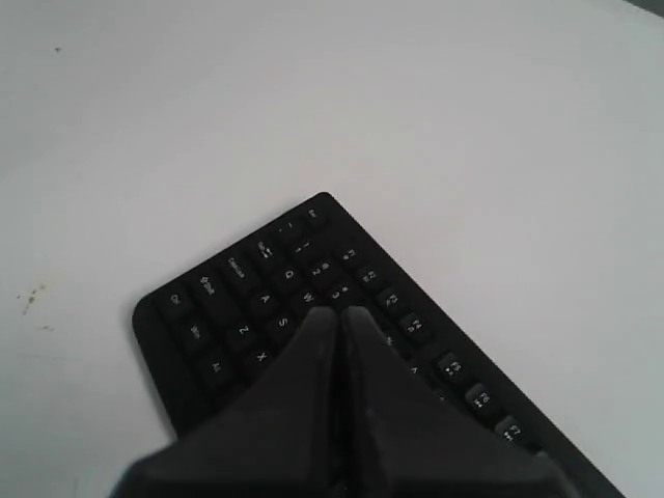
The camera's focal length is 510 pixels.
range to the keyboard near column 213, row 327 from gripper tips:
17.3 centimetres
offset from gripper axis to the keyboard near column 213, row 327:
left by 6.4 centimetres, then down by 7.5 centimetres
